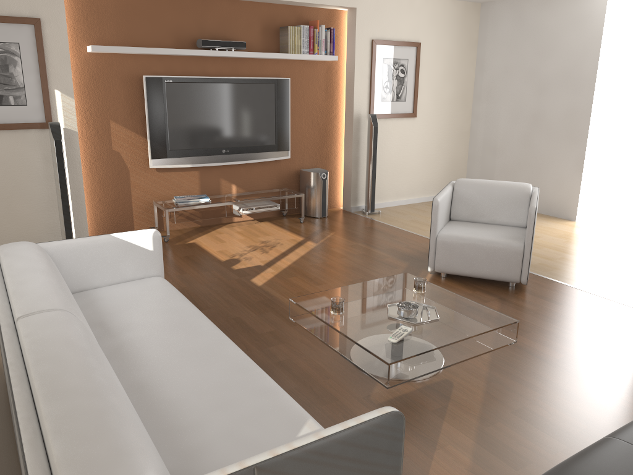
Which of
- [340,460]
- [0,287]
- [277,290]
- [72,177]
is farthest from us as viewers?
[72,177]

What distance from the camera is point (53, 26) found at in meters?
4.55

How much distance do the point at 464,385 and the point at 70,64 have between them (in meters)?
4.29

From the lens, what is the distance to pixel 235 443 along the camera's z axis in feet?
5.85

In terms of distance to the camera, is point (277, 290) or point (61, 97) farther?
point (61, 97)

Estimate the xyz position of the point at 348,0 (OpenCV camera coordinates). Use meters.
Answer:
(0.35, -2.58, 5.98)

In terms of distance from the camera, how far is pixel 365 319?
115 inches

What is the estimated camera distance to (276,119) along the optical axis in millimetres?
6017

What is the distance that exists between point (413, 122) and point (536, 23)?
70.0 inches

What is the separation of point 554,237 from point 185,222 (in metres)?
3.85

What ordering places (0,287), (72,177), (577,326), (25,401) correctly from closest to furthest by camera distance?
1. (25,401)
2. (0,287)
3. (577,326)
4. (72,177)

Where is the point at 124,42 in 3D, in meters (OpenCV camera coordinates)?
(-1.79, -1.81, 5.10)

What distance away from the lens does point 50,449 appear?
4.14 feet

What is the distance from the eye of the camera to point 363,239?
18.1ft

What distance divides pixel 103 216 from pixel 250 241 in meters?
1.46

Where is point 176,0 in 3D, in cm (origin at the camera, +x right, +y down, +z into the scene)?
(-134, -227, 526)

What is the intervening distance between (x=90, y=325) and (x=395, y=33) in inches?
201

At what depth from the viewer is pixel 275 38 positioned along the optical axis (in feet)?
19.3

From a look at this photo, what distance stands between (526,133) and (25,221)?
220 inches

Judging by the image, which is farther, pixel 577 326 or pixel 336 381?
pixel 577 326

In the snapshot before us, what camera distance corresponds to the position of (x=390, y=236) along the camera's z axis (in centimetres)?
562

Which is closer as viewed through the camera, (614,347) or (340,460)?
(340,460)

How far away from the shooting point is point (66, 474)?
1176 millimetres
